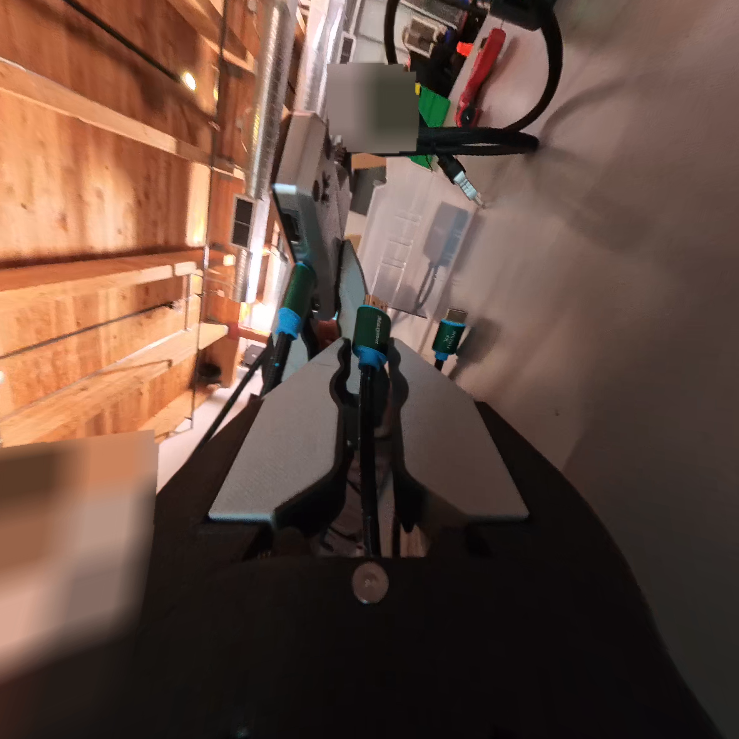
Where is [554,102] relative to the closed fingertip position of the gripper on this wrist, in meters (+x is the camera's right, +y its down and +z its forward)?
(0.121, -0.160, 0.049)

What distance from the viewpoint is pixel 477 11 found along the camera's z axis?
1.235 metres

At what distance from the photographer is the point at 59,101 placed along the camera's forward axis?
1.982 m

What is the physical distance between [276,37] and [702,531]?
5.369 metres

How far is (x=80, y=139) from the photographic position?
2.538 meters

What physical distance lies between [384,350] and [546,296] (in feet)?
0.268

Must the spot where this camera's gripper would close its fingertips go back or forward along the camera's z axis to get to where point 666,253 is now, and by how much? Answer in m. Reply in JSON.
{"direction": "back", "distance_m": 0.060}

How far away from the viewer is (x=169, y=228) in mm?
3898

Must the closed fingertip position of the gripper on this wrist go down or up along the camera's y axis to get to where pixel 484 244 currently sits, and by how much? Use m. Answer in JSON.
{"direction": "up", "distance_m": 0.090}

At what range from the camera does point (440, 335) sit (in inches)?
9.29

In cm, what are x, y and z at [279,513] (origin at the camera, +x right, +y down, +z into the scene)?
(-1.8, 3.0, 6.4)

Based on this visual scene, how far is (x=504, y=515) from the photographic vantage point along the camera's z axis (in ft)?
0.210

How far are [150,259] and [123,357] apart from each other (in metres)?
1.241

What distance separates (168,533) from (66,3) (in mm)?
3985

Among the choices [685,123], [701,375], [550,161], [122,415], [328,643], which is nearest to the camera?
[328,643]

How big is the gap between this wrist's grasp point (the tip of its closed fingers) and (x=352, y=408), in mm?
84

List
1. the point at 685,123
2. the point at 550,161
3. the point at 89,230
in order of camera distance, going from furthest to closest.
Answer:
the point at 89,230, the point at 550,161, the point at 685,123

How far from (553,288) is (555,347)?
0.033 meters

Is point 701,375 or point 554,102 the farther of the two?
point 554,102

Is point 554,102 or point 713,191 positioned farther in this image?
point 554,102

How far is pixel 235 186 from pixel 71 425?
3864 millimetres

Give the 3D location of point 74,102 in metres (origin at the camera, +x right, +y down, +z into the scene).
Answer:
(-1.974, -1.789, 2.075)

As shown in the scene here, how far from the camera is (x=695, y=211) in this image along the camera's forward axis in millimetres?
88

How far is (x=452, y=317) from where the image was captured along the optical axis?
0.236 meters

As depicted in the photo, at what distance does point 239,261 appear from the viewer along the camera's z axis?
456.1 cm

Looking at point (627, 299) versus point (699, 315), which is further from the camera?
point (627, 299)

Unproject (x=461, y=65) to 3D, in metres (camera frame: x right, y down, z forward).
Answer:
(0.859, -2.831, 2.888)
